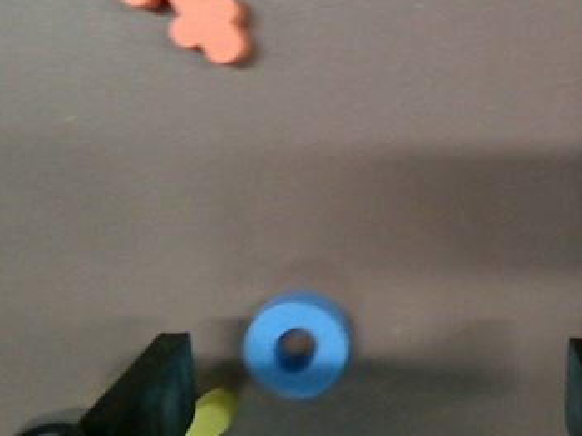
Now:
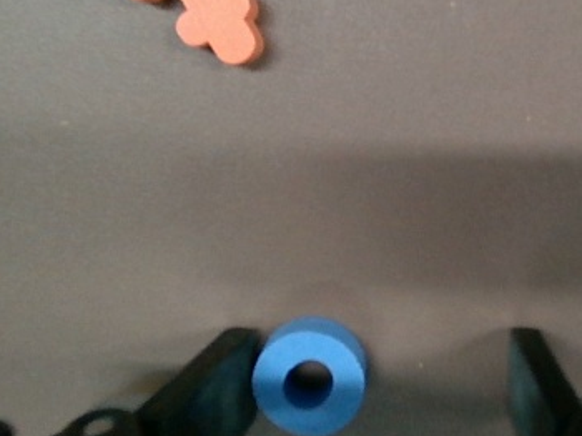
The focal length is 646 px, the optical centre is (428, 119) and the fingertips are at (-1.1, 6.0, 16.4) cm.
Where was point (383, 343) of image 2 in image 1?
[363, 312]
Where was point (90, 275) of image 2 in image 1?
[94, 256]
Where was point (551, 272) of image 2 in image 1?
[516, 255]
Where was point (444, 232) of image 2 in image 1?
[417, 215]
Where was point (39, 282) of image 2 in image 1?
[46, 264]
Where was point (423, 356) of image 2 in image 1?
[400, 324]
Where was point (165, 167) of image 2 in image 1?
[161, 157]
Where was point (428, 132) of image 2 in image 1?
[399, 122]
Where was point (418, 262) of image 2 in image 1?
[393, 241]
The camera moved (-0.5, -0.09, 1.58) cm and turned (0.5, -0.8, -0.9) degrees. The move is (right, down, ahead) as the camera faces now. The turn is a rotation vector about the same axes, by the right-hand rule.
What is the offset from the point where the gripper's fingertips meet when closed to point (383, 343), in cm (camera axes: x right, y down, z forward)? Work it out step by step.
Match in image 1: (363, 312)
Lens distortion: small
With the camera's turn undone = (363, 312) rotated by (-0.5, 0.8, 0.9) degrees = (369, 317)
Shift in y = 317 - 343 = -26 px
Pixels from centre = 317 - 119 = 198 px
Depth = (focal length · move down - pixels from centre · move ahead) / shift = (646 · (-0.09) - 198 · 1.58) / (-26) = (-58.14 - 312.84) / (-26) = -370.98 / (-26) = 14.3 cm
Right of the camera = (x - centre x) · depth / focal length = (383 - 428) · 14.3 / 646 = -1.0 cm
Down from the camera = (y - centre y) · depth / focal length = (343 - 119) · 14.3 / 646 = 5.0 cm
From the fingertips = (right, down, depth) - fingertips = (-1.0, 5.0, 14.3) - (-1.1, 6.0, 16.4) = (0.1, -1.0, -2.1) cm
Is that point where the fingertips would close? maybe
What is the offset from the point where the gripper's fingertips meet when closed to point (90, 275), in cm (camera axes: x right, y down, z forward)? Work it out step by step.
Match in image 1: (94, 256)
Lens distortion: small
With the camera's turn undone = (94, 256) rotated by (-0.5, 0.8, 0.9) degrees = (103, 256)
Shift in y = 256 - 275 = -19 px
Pixels from centre = 256 - 119 = 137 px
Depth = (focal length · move down - pixels from centre · move ahead) / shift = (646 · (-0.09) - 137 · 1.58) / (-19) = (-58.14 - 216.46) / (-19) = -274.6 / (-19) = 14.5 cm
Right of the camera = (x - centre x) · depth / focal length = (90 - 428) · 14.5 / 646 = -7.6 cm
Down from the camera = (y - centre y) · depth / focal length = (275 - 119) · 14.5 / 646 = 3.5 cm
From the fingertips = (right, down, depth) - fingertips = (-7.6, 3.5, 14.5) - (-1.1, 6.0, 16.4) = (-6.5, -2.5, -1.9) cm
Is that point where the fingertips would close? no
